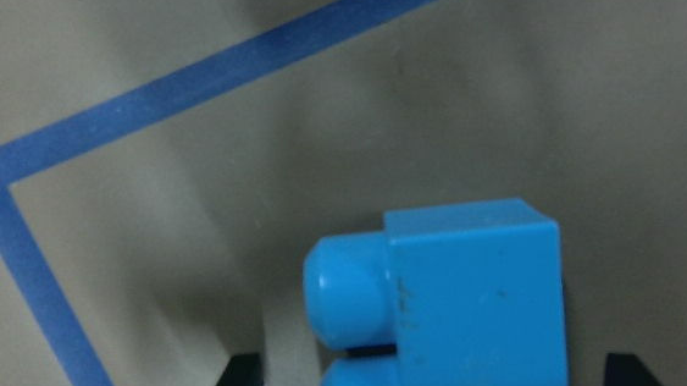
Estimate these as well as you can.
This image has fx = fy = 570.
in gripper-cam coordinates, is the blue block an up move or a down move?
up

